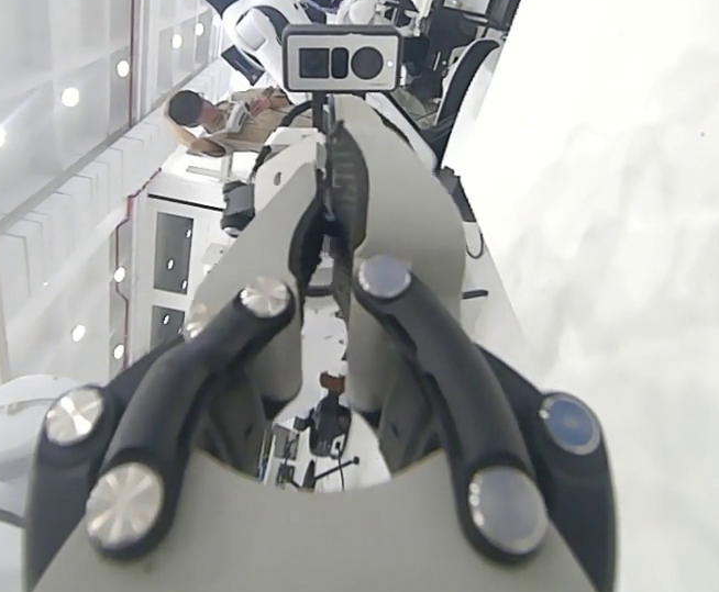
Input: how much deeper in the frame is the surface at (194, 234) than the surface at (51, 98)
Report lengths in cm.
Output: That's about 147.1cm.
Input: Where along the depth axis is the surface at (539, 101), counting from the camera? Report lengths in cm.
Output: It's roughly 42.3cm from the lens.
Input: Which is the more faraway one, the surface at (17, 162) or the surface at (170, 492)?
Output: The surface at (17, 162).
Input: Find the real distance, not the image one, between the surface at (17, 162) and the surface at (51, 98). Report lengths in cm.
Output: ~62.0cm
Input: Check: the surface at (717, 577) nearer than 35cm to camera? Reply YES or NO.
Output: YES
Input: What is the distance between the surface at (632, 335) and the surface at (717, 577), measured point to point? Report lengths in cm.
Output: It's about 10.3cm.
